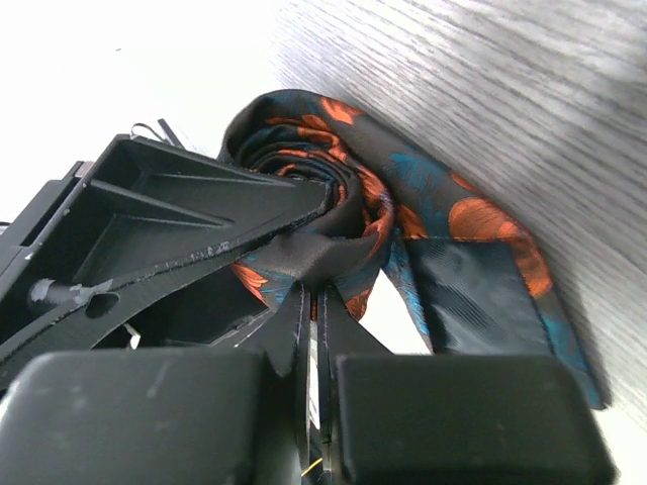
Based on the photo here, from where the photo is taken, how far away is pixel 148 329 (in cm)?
16.7

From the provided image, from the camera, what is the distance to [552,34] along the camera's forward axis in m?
0.071

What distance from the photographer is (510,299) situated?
0.364 feet

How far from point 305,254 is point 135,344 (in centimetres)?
10.4

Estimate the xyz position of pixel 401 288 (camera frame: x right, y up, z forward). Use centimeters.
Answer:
(3.0, -1.8, 15.4)

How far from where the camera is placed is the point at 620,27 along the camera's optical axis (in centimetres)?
6.2

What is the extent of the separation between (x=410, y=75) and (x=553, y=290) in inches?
2.66

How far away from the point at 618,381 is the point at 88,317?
0.143 meters

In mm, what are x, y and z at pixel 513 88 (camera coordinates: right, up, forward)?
(40, 33, 83)

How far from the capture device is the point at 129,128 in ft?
2.652

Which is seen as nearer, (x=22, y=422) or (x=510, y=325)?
(x=22, y=422)

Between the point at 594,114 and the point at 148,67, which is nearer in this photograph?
the point at 594,114

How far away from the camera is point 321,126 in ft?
0.473

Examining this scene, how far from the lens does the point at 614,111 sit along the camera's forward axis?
0.069 meters

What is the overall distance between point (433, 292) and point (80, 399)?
0.122 meters

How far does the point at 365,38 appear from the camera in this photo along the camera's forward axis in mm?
116

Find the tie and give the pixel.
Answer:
[445,207]

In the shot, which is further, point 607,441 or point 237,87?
point 237,87
